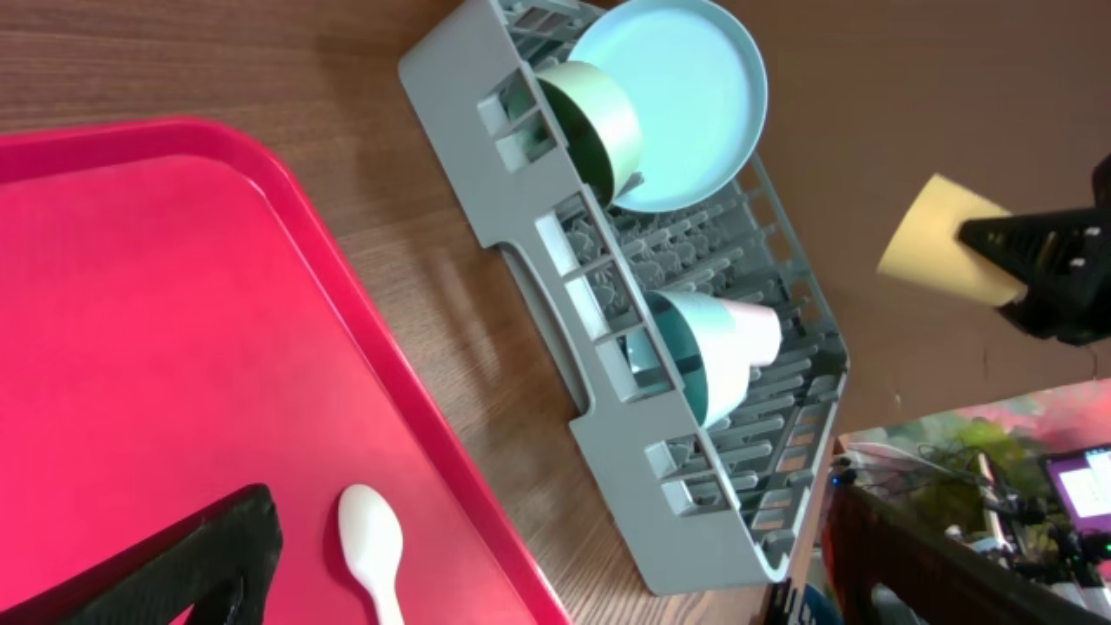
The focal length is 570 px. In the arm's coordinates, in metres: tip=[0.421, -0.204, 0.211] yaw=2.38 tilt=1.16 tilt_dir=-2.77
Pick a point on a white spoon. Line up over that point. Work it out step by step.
White spoon: pixel (368, 519)
Where the gripper would land: (179, 578)
Gap right in the picture ≈ 0.076 m
Gap up in the picture ≈ 0.033 m
Picture right, in the arm's axes = (cos(yaw), sin(yaw)) = (cos(2.38), sin(2.38)) = (-0.724, 0.690)
Picture up, in the arm's axes = (-sin(yaw), cos(yaw)) = (-0.690, -0.724)
Move = gap right × picture right + gap up × picture up = 0.076 × (-0.724, 0.690) + 0.033 × (-0.690, -0.724) = (-0.078, 0.029) m
Target = tip + move = (0.421, -0.204) + (-0.078, 0.029) = (0.343, -0.175) m
Distance to move = √((-0.078)² + 0.029²) = 0.083 m
Lined up before the move (within 0.02 m)? 0.083 ≥ 0.02, so no
